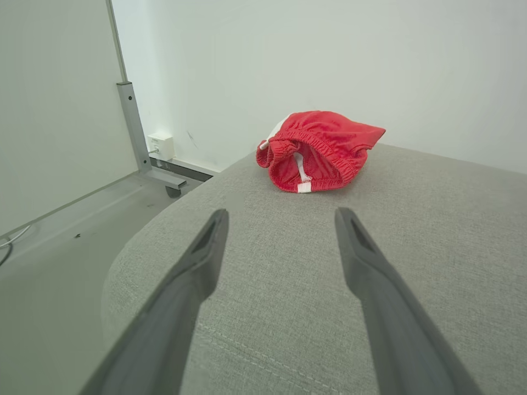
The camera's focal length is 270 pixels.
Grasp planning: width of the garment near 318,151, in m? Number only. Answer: 0.130
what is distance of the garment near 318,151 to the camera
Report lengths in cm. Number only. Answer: 31.8
